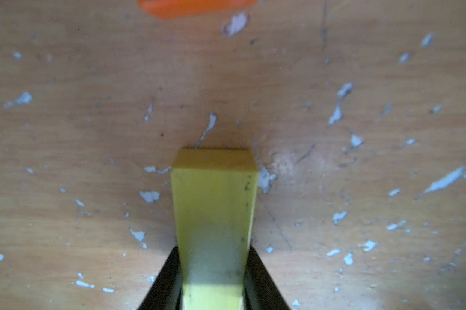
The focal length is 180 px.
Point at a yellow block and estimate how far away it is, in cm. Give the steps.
Location: (208, 216)
Endpoints: (176, 231), (251, 231)
Size in the image = 251 - 176 = 75 px
Actual size ≈ 2.9 cm
Distance = focal length × actual size / size in the image = 180 × 2.9 / 75 = 7.0 cm
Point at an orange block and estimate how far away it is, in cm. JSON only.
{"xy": [166, 2], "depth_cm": 5.1}
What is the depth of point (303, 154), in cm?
7.1
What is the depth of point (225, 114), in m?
0.065
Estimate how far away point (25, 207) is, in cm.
8.5
